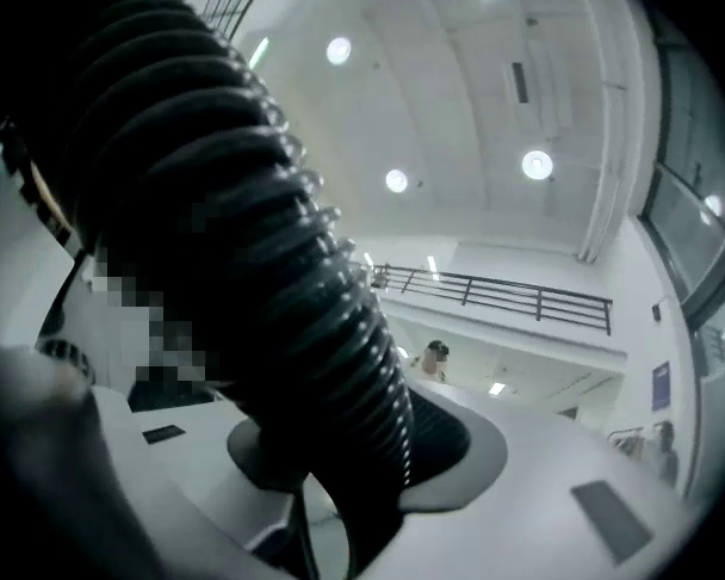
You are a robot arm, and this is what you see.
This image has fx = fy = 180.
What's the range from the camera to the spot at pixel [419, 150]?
around 363.3 centimeters
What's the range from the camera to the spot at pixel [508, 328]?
around 215.9 centimeters
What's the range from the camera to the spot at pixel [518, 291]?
around 259.0 centimeters
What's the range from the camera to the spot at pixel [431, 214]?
around 468.1 centimeters
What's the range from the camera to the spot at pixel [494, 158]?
around 285.6 centimeters
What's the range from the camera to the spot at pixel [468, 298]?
around 299.1 centimeters
